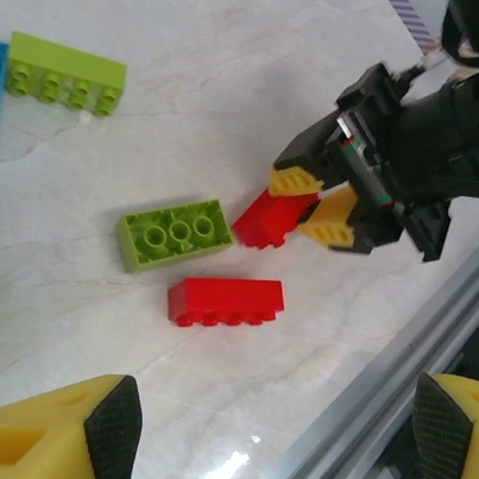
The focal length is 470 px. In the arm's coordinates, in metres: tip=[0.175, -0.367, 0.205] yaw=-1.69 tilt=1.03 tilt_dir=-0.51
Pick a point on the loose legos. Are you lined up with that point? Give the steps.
Loose legos: pixel (176, 233)
Where the gripper would land if lowered straight down: (79, 433)
Error right in the image ~ 0.035 m
Error up in the image ~ 0.113 m
Image right, in the arm's axes = (cos(yaw), sin(yaw)) = (cos(-1.69), sin(-1.69)) = (-0.119, -0.993)
Image up, in the arm's axes = (-sin(yaw), cos(yaw)) = (0.993, -0.119)
Move = error right * image right + error up * image up = 0.035 * (-0.119, -0.993) + 0.113 * (0.993, -0.119) = (0.108, -0.048) m
Target = tip + move = (0.175, -0.367) + (0.108, -0.048) = (0.283, -0.415) m
Length of the move = sqrt(0.108**2 + (-0.048)**2) = 0.118 m
Lined up (within 0.02 m)? 0.118 >= 0.02, so no
